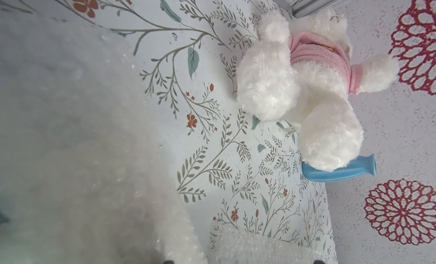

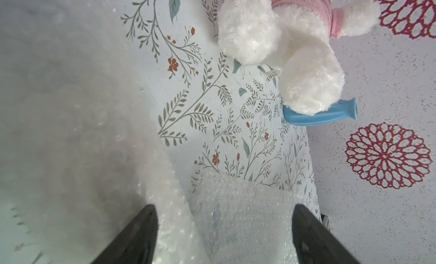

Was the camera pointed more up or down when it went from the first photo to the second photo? down
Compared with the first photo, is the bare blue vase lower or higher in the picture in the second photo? higher
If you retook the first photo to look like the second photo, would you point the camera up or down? down
